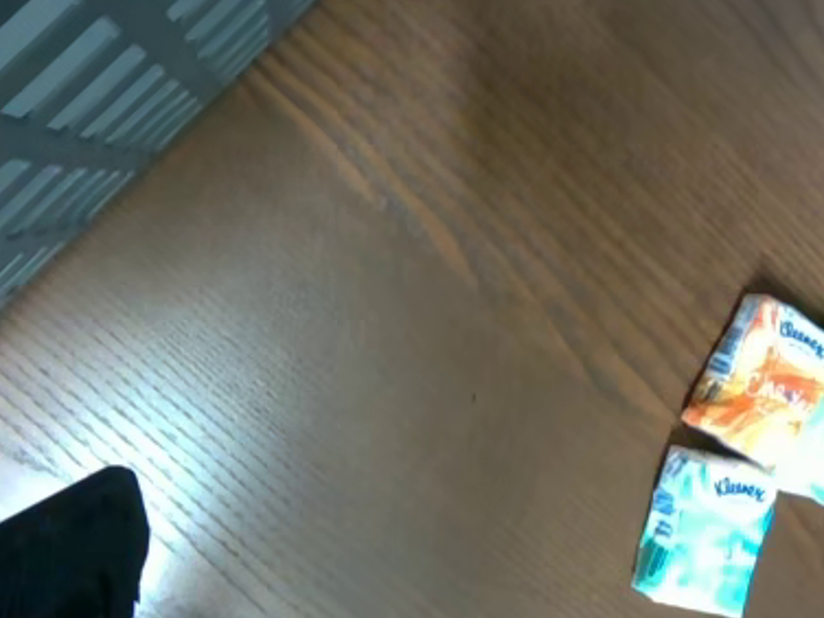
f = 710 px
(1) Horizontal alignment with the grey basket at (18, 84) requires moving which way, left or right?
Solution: Left.
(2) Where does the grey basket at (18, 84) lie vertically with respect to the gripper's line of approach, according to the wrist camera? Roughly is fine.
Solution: Up 4 centimetres.
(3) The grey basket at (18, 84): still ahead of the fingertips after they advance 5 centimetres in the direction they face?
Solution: Yes.
